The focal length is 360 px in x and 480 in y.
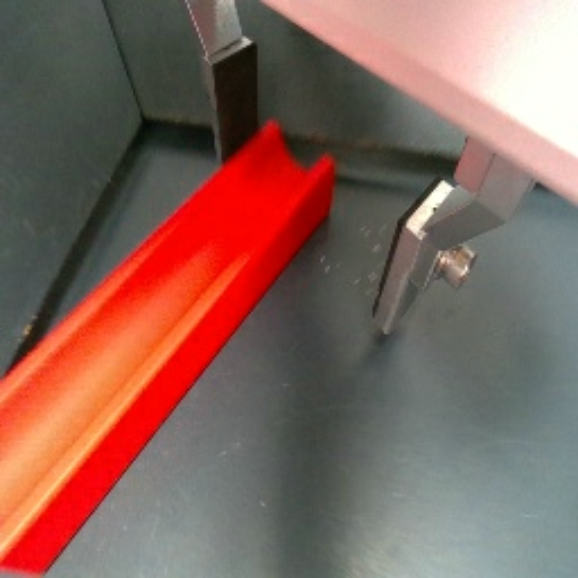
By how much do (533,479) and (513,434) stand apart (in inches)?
0.45

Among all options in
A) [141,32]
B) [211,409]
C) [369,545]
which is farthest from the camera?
[141,32]

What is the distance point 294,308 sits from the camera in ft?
0.484

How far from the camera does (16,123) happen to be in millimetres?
146

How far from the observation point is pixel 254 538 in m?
0.110

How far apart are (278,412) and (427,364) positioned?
0.058 meters

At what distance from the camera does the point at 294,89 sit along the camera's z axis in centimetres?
17.8

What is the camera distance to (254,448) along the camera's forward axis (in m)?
0.122

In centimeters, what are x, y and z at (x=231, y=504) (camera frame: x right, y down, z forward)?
(-1.6, 5.2, 11.4)

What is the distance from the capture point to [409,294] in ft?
0.432

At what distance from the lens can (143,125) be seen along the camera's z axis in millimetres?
206

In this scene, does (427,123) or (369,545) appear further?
(427,123)

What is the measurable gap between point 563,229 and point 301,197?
12.5 cm

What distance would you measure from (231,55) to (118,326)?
0.317 feet

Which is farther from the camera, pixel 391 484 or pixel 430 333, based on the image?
pixel 430 333

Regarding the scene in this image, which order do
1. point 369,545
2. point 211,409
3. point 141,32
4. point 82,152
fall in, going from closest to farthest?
1. point 369,545
2. point 211,409
3. point 82,152
4. point 141,32

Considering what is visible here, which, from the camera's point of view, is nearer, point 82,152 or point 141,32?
point 82,152

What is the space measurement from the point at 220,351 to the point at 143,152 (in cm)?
10.8

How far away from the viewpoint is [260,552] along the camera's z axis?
0.354ft

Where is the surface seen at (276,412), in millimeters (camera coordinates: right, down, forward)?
(-2, 33, 128)

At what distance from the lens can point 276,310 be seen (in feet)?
0.482

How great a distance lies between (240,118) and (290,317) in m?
0.077

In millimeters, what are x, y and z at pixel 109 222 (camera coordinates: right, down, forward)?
(-84, -25, 172)
